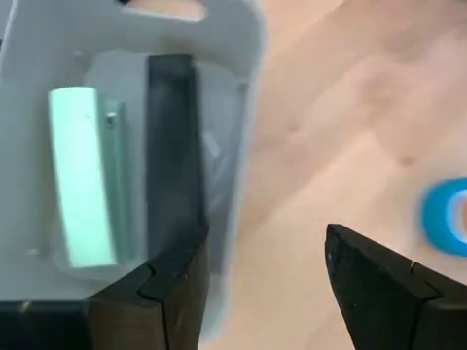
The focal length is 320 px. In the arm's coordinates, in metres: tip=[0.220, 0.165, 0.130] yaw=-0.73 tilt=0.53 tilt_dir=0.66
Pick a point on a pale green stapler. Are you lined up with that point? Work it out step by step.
Pale green stapler: pixel (84, 175)
Spot straight below the gripper: (234, 232)
Gap right in the image ≈ -0.093 m
Gap up in the image ≈ 0.033 m
Image right, in the arm's axes = (cos(yaw), sin(yaw)) = (cos(-0.73), sin(-0.73)) = (0.745, -0.667)
Image up, in the arm's axes = (-sin(yaw), cos(yaw)) = (0.667, 0.745)
Move = gap right × image right + gap up × image up = -0.093 × (0.745, -0.667) + 0.033 × (0.667, 0.745) = (-0.047, 0.087) m
Target = tip + move = (0.220, 0.165) + (-0.047, 0.087) = (0.173, 0.252) m
Length of the move = √((-0.047)² + 0.087²) = 0.099 m
Lined up (within 0.02 m)? 0.099 ≥ 0.02, so no
